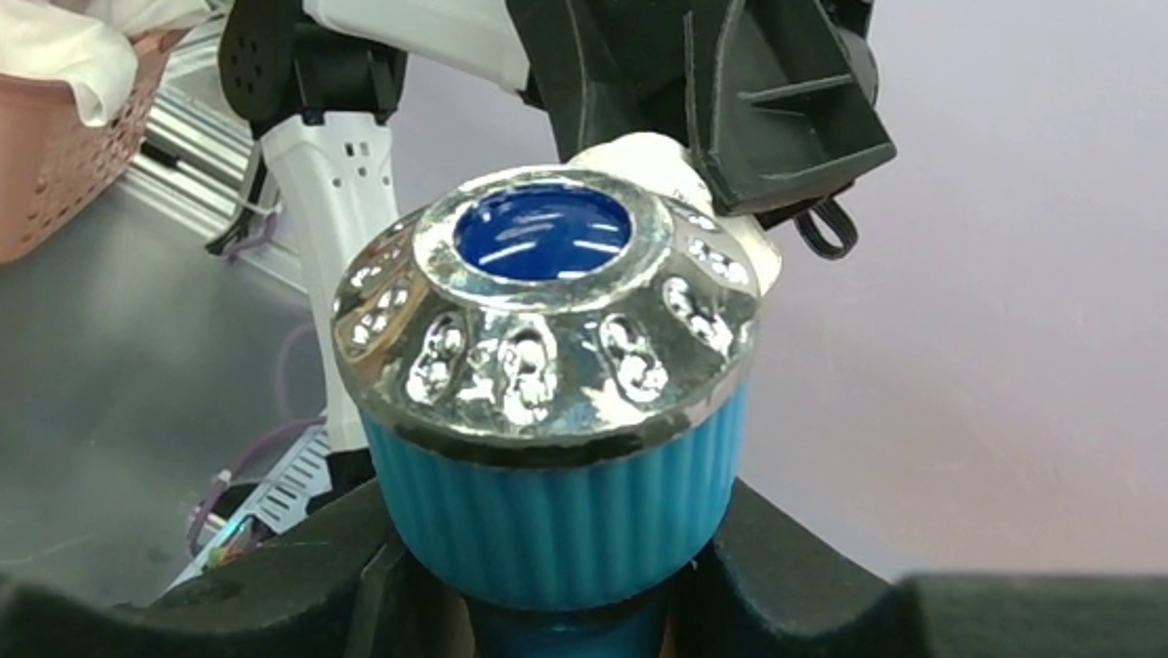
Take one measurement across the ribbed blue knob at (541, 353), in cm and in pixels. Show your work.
Physical size ≈ 4.0 cm
Edges: (506, 607), (567, 167)
Size in the image = √((567 − 506)² + (607 − 167)²) = 444 px
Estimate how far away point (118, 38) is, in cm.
64.5
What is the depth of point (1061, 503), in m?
0.812
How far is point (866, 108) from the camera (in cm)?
23.7
